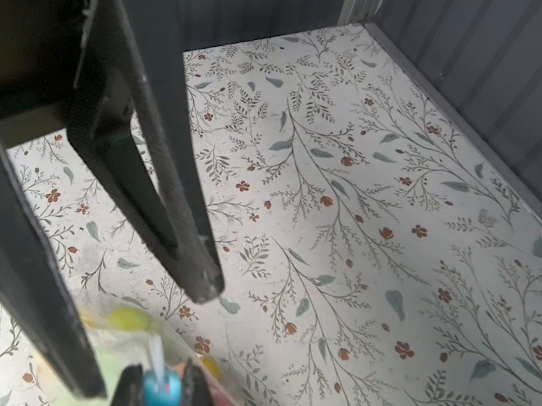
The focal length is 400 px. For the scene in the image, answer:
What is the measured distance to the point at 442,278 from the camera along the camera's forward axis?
0.511 m

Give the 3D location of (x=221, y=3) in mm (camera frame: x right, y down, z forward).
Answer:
(-90, -337, 685)

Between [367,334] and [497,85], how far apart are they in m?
0.396

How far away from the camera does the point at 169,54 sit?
98 millimetres

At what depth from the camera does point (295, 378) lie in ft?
1.370

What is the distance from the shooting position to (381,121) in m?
0.639

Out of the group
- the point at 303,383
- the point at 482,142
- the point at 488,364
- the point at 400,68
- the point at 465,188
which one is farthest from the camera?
the point at 400,68

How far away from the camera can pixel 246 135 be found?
579mm

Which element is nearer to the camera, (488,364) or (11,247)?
(11,247)

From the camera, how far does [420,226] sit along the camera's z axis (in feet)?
1.789

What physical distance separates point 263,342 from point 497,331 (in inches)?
9.37

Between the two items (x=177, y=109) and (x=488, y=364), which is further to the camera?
(x=488, y=364)

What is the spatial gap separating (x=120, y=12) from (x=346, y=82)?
24.57 inches

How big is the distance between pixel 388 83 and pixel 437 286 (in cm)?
32.3

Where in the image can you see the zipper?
(158, 348)

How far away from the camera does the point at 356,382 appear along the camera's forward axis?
0.430 meters

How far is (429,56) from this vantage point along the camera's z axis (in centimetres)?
73.0

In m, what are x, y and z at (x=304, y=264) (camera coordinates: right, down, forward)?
(0.031, 0.063, 0.485)
